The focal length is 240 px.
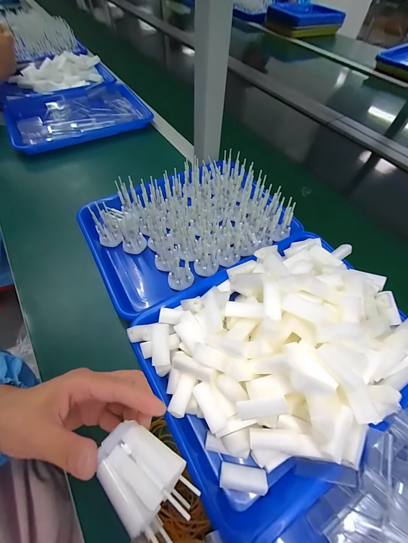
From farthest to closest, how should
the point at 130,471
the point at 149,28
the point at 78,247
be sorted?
the point at 149,28
the point at 78,247
the point at 130,471

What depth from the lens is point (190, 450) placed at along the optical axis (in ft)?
0.805

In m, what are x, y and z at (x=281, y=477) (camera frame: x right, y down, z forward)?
(0.081, 0.213, 0.243)

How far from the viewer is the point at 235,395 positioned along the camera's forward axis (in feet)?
0.777

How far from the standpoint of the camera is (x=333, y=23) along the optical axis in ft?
3.976

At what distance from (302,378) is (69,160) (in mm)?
648

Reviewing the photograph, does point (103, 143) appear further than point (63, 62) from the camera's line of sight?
No

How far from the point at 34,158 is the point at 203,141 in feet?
1.354

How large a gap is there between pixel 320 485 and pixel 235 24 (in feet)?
6.711

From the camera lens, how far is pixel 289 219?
390 mm

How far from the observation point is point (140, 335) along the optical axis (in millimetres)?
279

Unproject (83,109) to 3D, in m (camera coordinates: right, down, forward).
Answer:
(-0.334, -0.447, 0.653)

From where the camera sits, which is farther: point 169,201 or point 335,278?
point 169,201

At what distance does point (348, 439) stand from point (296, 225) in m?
0.304

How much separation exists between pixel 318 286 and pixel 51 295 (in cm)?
85.5

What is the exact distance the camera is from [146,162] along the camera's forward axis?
619mm

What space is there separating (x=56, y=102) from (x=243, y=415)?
89.1cm

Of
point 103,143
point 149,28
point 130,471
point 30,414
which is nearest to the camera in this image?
point 130,471

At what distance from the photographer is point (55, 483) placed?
0.286 metres

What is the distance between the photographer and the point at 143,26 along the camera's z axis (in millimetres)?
1630

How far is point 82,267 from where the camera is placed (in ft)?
2.621

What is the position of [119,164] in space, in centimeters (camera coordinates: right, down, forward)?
(-20.8, -26.5, 58.5)

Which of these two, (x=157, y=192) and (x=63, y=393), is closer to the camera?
(x=63, y=393)
